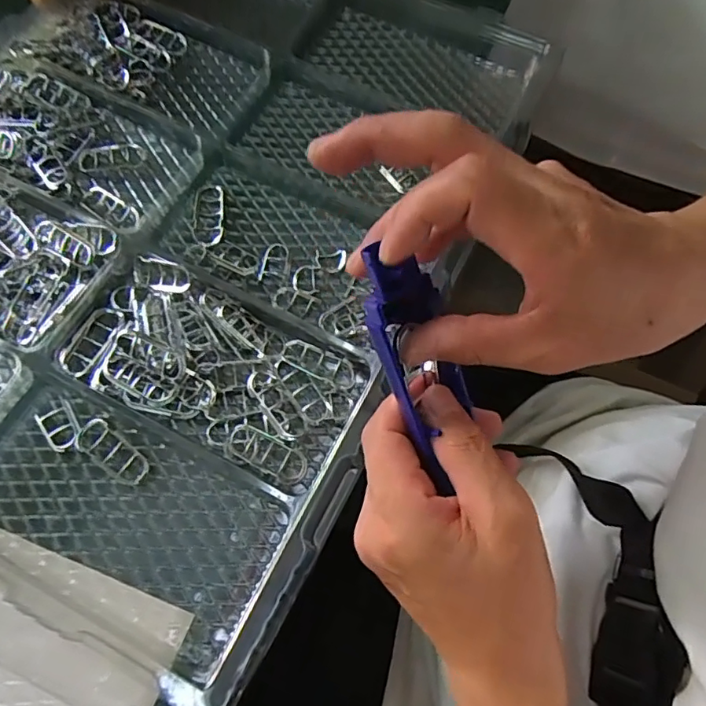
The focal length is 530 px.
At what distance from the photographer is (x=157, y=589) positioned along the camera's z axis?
0.319 meters

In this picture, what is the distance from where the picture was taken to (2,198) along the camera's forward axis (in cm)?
40.2

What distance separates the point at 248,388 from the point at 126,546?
12.0 centimetres

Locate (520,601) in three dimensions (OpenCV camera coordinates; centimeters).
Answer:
(6.8, 10.2, 21.8)

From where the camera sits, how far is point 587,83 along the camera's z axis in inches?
34.51

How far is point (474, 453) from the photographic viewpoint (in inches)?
9.20

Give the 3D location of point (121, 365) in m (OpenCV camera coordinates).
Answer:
(-0.156, 0.009, 0.359)

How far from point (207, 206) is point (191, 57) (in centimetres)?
16.6

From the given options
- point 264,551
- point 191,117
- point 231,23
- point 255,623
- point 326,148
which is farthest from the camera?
point 231,23

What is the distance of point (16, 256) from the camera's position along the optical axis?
0.381 meters

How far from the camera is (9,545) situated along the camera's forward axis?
1.053 ft

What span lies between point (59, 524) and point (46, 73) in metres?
0.365

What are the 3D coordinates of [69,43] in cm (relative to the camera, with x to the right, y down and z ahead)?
(-24.7, -27.0, 46.5)

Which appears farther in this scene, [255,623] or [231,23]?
[231,23]

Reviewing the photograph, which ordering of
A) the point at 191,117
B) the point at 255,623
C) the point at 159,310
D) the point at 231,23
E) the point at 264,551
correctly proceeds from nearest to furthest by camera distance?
the point at 255,623 < the point at 264,551 < the point at 159,310 < the point at 191,117 < the point at 231,23

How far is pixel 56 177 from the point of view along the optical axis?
418 mm

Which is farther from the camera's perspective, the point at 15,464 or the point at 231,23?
the point at 231,23

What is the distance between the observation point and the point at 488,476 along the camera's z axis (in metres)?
0.229

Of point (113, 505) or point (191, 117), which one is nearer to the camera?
point (113, 505)

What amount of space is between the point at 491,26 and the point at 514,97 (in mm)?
61

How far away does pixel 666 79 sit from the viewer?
876 mm

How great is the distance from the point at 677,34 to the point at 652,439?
840 millimetres

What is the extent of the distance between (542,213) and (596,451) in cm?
23.3
